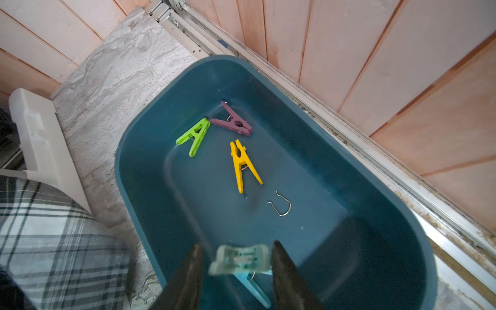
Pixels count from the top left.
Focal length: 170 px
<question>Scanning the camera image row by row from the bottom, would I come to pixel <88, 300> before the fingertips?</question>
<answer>yes</answer>
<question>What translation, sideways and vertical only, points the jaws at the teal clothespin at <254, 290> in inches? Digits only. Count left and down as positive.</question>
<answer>(-0.6, 4.0)</answer>
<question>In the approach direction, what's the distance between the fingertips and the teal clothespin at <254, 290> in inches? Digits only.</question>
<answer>1.3</answer>
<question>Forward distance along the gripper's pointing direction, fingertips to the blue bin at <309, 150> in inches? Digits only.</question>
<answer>3.4</answer>
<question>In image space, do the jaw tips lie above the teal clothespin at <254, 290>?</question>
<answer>yes</answer>
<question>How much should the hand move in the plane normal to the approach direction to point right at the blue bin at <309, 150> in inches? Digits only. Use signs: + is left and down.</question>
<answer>(-2.6, -0.7)</answer>
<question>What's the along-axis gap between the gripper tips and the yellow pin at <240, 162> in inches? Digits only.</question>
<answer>4.3</answer>
